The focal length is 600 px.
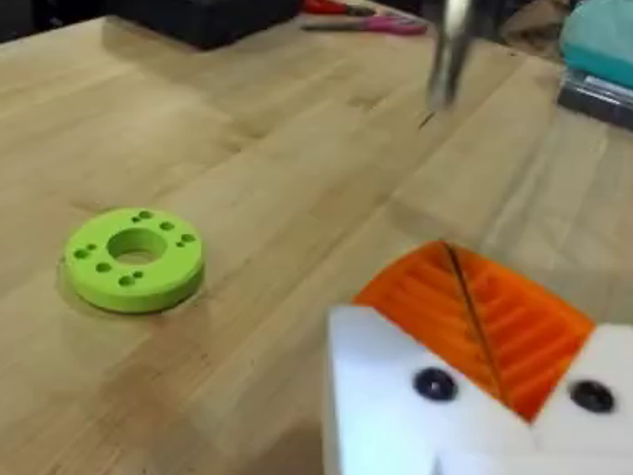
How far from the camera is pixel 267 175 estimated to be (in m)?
0.53

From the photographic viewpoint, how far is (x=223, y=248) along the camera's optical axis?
0.44 metres

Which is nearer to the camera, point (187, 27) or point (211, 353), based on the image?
point (211, 353)

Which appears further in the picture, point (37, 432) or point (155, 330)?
point (155, 330)

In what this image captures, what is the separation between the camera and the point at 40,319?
358 mm

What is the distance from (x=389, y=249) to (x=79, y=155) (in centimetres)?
27.1

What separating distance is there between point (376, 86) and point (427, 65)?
0.13 metres

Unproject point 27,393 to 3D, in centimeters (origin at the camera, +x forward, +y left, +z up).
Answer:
(31.7, 15.5, -8.3)

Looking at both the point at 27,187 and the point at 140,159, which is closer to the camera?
the point at 27,187

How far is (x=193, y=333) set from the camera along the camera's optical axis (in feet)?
1.21

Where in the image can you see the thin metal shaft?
(452, 28)

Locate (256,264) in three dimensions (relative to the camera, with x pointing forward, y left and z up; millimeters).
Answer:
(432, 43, -20)

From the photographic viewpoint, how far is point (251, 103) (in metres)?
0.64

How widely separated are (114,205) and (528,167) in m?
0.41

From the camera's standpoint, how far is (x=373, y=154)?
0.59 m

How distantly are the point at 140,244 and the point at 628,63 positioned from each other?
0.64m

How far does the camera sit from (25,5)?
9.710 ft

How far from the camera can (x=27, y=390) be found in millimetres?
319
